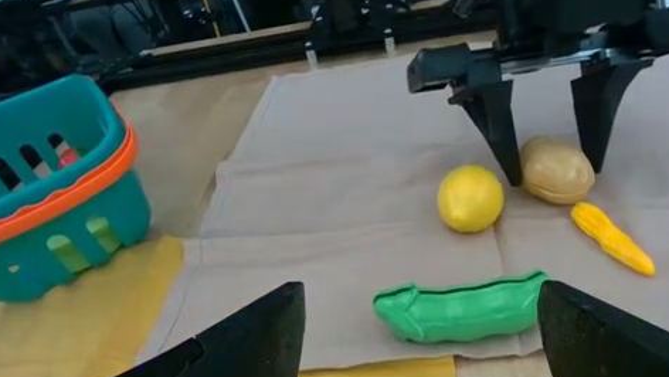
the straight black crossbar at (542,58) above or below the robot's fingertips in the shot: above
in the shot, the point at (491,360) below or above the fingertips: below
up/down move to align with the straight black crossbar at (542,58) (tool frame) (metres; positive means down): -0.057
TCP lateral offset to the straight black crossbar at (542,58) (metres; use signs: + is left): -0.100
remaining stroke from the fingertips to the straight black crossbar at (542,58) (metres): 0.229
